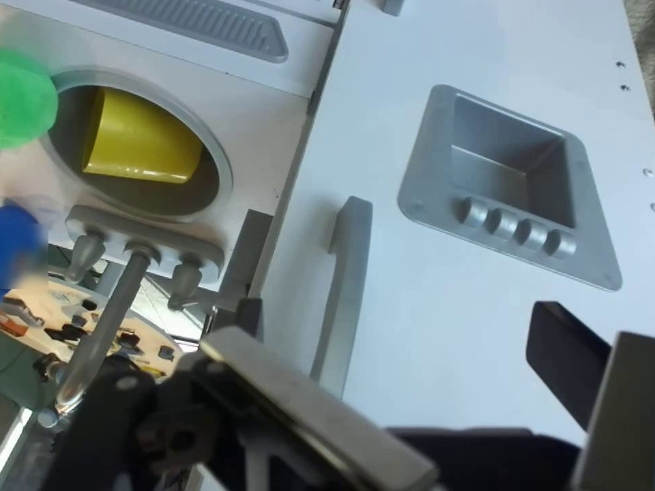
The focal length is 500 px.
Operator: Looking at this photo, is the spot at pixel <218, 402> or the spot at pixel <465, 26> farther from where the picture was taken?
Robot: The spot at pixel <465, 26>
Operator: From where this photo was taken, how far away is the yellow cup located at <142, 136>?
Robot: About 0.379 m
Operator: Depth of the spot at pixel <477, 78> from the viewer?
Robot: About 0.374 m
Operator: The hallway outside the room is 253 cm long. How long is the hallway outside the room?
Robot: The hallway outside the room is 253 cm long.
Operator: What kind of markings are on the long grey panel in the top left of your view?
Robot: Rows of short parallel ridges
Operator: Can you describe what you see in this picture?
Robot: A white toy kitchen seen at an angle, with a grey sink and tap, a yellow cup in the sink, other colourful items nearby, and a door with a grey handle and a recessed panel with knobs, with gripper parts in front.
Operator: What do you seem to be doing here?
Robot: You seem to be working at a toy kitchen, with the gripper near its door handle.
